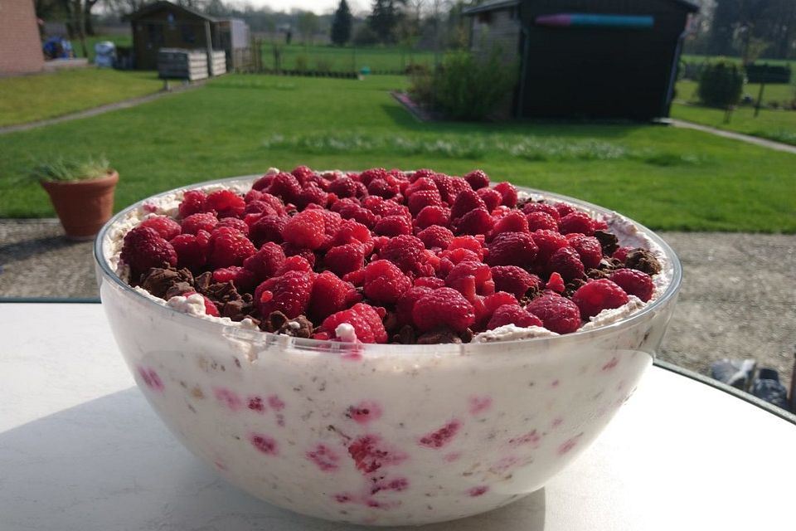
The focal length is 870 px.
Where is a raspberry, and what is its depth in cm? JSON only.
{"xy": [359, 322], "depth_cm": 35.5}
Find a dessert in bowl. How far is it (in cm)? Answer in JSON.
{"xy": [385, 333], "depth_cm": 36.5}
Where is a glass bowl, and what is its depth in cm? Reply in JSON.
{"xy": [381, 401], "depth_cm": 33.7}
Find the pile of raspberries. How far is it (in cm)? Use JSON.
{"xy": [386, 257], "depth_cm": 42.3}
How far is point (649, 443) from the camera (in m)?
0.477
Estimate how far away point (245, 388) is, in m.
0.348
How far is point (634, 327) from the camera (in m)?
0.363
